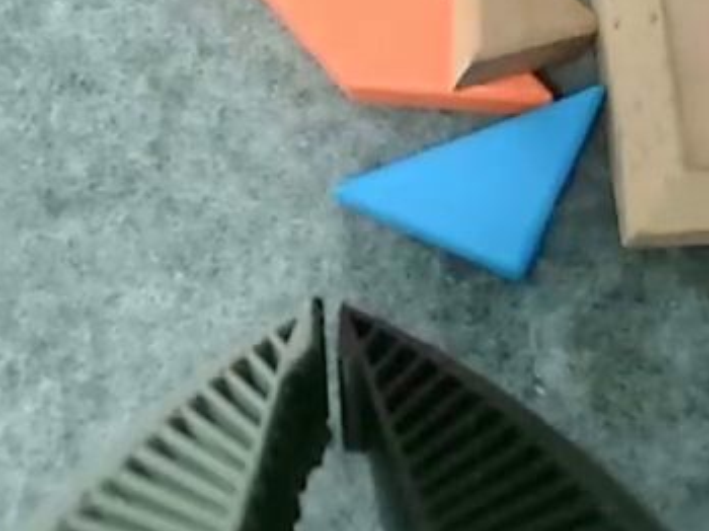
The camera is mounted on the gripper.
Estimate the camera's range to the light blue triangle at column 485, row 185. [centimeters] about 14.7 cm
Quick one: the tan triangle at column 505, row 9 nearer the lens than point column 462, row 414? no
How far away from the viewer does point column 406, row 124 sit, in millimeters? about 159 mm
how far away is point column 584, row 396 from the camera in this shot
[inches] about 5.8 in
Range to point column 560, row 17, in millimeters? about 147 mm
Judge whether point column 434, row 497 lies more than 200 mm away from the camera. no
